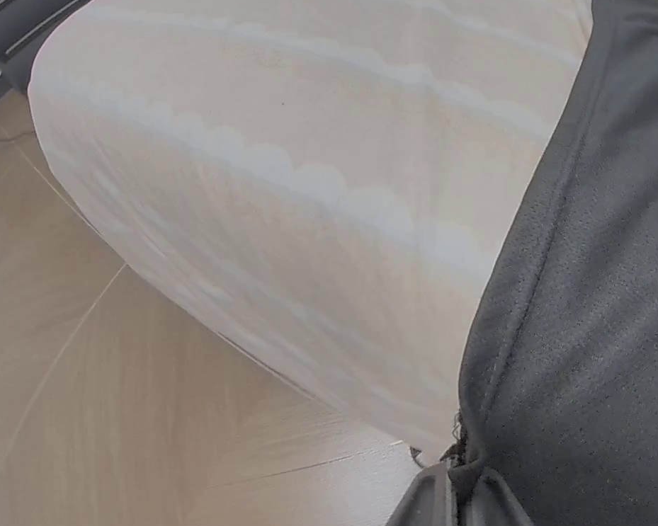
From the lens, the surface at (395, 420) is about 24.9 cm away.
The photo places the surface at (639, 117) at a depth of 12.5 cm.
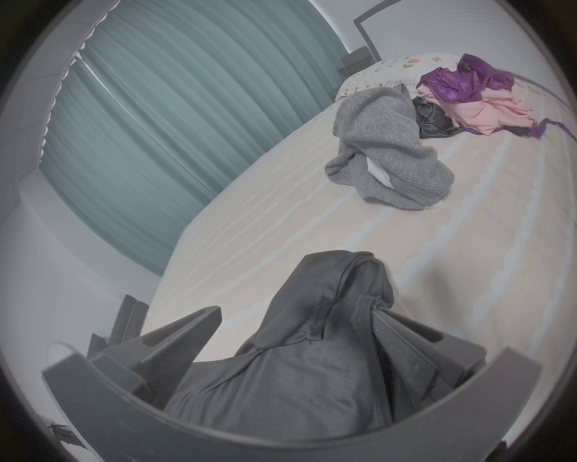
From the lens, the surface at (281, 147) is about 76.9 cm away.
The photo places the surface at (197, 235) at a depth of 72.1 cm.
